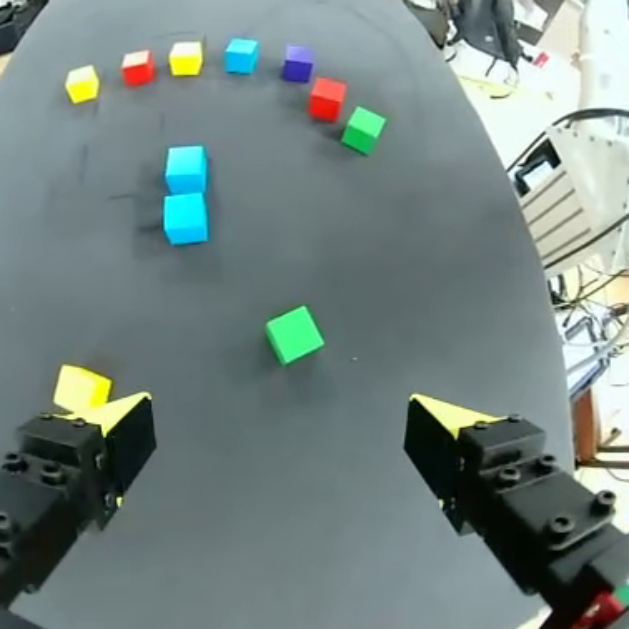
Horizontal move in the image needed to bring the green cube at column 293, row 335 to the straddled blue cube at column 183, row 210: left.
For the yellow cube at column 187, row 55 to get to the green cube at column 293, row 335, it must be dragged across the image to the right.
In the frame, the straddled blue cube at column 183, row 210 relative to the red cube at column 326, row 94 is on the left.
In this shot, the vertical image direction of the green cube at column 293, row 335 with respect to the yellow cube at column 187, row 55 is down.
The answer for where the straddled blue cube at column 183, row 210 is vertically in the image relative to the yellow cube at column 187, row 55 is down.
